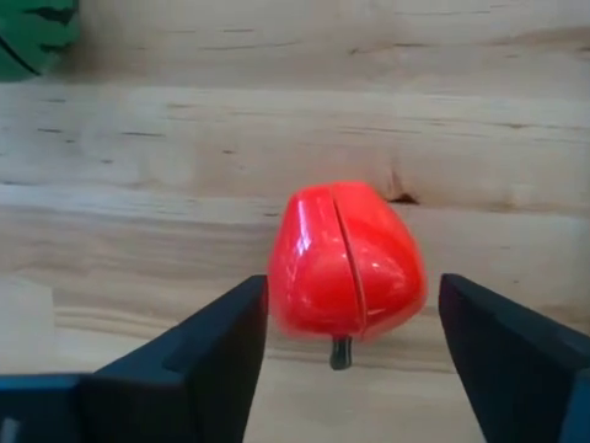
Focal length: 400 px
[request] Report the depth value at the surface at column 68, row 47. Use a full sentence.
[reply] The surface at column 68, row 47 appears at a camera distance of 0.186m.
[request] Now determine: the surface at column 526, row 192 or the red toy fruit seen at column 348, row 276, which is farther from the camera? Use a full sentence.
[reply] Between the surface at column 526, row 192 and the red toy fruit seen at column 348, row 276, the one lying at greater depth is the surface at column 526, row 192.
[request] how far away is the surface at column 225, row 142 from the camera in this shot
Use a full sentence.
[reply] The depth of the surface at column 225, row 142 is 0.181m.
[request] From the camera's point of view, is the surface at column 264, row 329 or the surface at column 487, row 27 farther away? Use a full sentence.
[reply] Between the surface at column 487, row 27 and the surface at column 264, row 329, the object deeper in the scene is the surface at column 487, row 27.
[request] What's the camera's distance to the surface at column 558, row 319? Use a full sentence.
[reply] The surface at column 558, row 319 appears at a camera distance of 0.169m.
